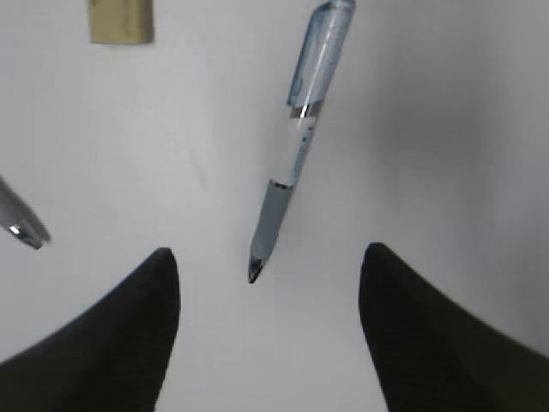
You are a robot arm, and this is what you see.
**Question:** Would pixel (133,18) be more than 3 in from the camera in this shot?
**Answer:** yep

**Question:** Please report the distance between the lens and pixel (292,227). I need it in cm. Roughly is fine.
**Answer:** That's 21 cm.

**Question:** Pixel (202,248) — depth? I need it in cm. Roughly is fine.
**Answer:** Pixel (202,248) sits about 21 cm away.

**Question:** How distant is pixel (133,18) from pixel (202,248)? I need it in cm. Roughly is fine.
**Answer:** I get 11 cm.

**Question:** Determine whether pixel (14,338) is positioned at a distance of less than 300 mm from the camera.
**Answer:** yep

